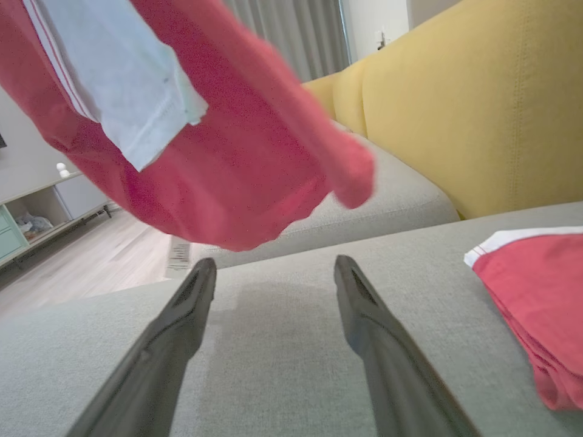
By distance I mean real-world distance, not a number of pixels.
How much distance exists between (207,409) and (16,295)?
6.855 ft

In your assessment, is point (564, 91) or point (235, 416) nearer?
point (235, 416)

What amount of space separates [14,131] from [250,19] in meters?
2.494

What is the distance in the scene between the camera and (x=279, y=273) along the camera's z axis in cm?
38.0

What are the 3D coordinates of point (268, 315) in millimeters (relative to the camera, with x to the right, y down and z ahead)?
(-24, 99, 297)

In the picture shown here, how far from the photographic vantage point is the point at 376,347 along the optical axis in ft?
0.241

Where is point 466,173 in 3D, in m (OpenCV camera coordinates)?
(0.346, -0.087, 0.622)

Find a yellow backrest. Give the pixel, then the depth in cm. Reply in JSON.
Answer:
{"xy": [490, 90], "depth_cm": 51.5}

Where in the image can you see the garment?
(223, 152)

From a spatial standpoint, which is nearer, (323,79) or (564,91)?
(564,91)

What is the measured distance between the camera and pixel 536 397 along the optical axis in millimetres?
172

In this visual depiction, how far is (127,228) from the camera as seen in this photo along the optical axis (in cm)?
233.9

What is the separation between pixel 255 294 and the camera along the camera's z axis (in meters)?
0.343

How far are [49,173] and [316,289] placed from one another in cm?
332.4

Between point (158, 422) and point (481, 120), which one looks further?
point (481, 120)

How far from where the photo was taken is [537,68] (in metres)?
0.453

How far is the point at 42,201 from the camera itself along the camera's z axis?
7.739ft

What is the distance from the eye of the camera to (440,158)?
720 mm

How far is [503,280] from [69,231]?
3.408 meters
